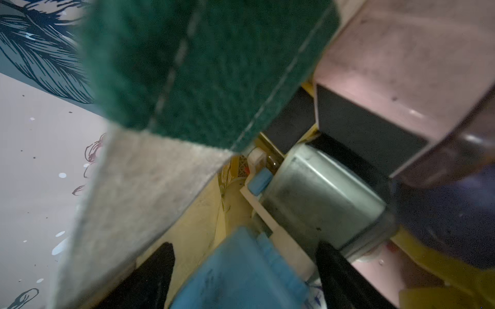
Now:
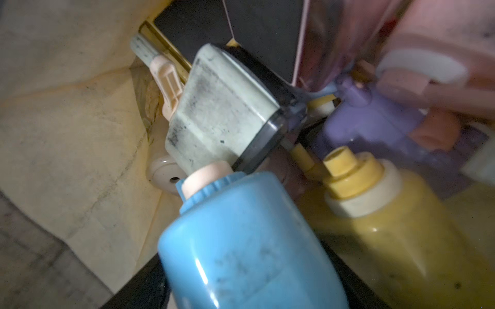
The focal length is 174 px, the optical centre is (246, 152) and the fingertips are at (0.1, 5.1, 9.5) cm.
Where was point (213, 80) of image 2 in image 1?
[310, 176]
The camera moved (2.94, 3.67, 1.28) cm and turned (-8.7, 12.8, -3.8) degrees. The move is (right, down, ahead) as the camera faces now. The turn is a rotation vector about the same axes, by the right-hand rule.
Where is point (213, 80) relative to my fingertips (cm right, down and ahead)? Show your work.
Same point in image 1: (310, 176)
Lens distortion: small, but non-square pixels can throw off triangulation
Depth ≈ 8.3 cm
Right of the camera ≈ -1.6 cm
Down from the camera ≈ -3.2 cm
From the fingertips = (right, down, depth) - fingertips = (-1.6, -3.2, 8.3) - (0.1, 5.1, 9.5) = (-1.7, -8.3, -1.2) cm
If I closed now, would that point be between the fingertips? no
